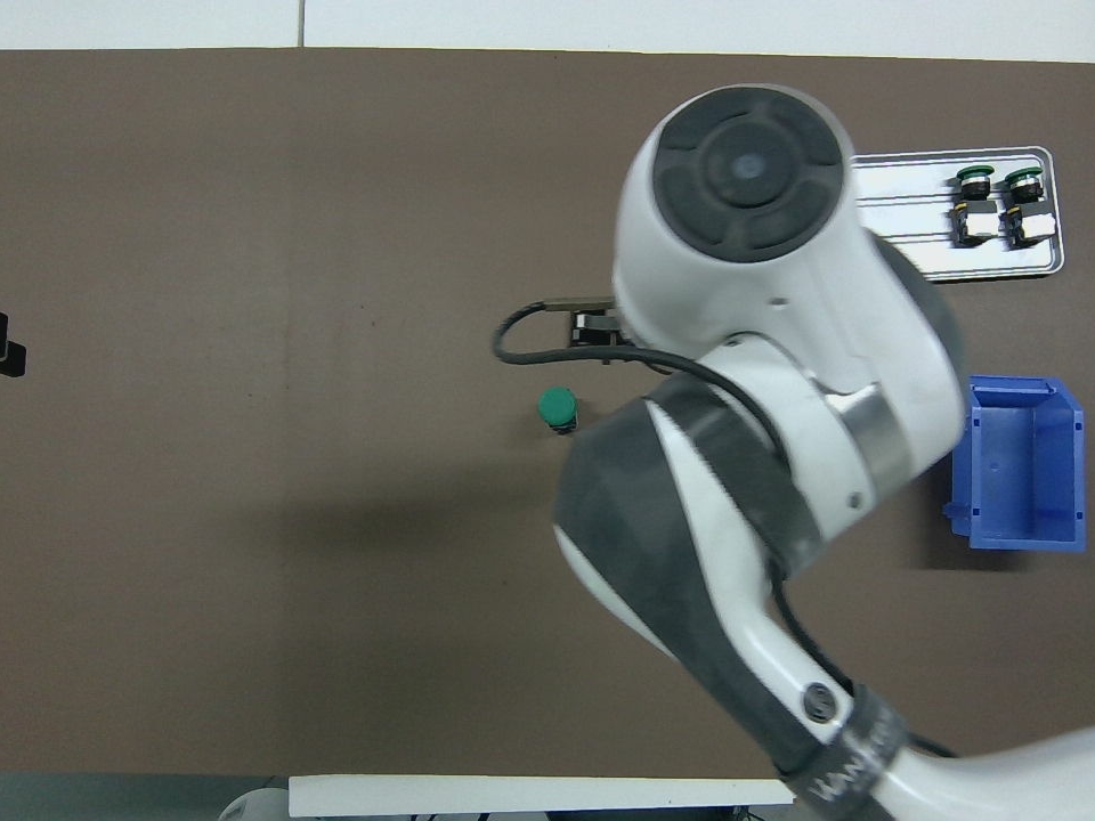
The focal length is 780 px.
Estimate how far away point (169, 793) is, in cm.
156.7
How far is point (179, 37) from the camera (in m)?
0.886
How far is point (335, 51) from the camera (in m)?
0.881
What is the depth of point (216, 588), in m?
0.823
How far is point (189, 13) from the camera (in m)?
0.889
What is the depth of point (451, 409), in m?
0.850
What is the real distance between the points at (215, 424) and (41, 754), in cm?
38.1
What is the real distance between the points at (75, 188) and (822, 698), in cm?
98.1
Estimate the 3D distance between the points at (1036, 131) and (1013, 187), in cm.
8.3
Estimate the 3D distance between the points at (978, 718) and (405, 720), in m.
0.601
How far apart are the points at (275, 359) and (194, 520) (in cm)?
19.2
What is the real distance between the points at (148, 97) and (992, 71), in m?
0.955
